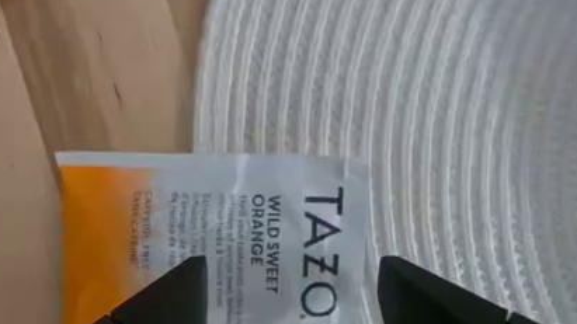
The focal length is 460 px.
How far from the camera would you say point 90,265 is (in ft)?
0.397

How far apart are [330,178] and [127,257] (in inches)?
2.35

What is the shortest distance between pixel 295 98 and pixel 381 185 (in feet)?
0.108

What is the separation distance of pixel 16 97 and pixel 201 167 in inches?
2.11

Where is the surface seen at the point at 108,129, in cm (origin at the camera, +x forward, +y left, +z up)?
(12.2, 4.9, 0.9)

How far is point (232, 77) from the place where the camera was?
0.404 feet

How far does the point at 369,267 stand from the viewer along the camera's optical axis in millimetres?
126

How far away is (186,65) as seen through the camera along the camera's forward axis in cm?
12.3

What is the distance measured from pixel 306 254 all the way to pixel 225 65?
5.5 cm

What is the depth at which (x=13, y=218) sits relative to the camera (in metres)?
0.120

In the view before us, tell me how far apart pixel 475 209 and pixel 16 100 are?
0.128 meters

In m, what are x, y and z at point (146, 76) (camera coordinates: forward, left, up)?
(0.122, 0.038, 0.023)

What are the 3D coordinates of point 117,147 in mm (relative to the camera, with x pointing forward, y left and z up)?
(122, 46, 4)

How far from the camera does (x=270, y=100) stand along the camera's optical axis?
0.406 ft

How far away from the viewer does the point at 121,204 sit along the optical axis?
0.122 metres

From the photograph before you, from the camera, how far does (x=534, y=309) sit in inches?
5.07

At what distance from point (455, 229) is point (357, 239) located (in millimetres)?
27

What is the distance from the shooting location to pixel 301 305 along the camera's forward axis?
12.4cm
